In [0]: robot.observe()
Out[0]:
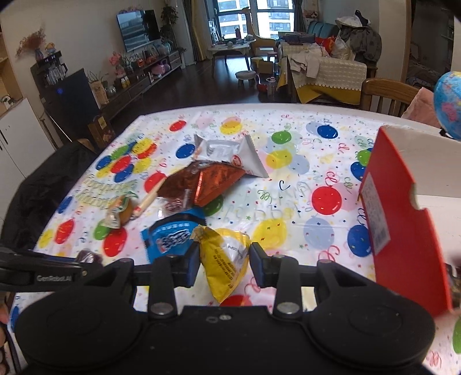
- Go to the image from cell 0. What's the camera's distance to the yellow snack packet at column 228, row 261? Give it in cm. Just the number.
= 12.4
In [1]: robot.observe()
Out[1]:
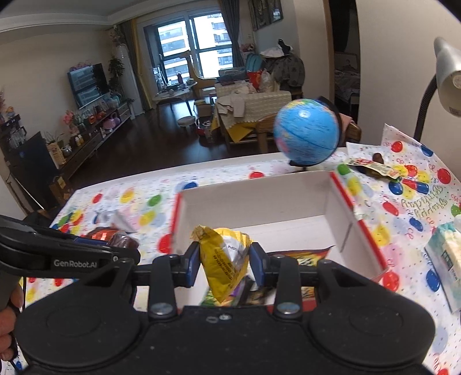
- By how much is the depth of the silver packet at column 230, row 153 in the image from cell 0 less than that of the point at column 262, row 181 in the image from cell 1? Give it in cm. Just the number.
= 6.6
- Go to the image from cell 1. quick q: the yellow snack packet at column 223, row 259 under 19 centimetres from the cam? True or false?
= true
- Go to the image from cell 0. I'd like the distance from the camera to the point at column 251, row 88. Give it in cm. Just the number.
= 245.6
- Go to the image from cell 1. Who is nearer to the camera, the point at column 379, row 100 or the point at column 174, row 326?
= point at column 174, row 326
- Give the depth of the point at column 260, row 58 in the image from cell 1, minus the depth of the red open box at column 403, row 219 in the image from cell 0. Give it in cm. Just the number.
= 261.5
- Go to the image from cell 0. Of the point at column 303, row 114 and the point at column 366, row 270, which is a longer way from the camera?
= point at column 303, row 114
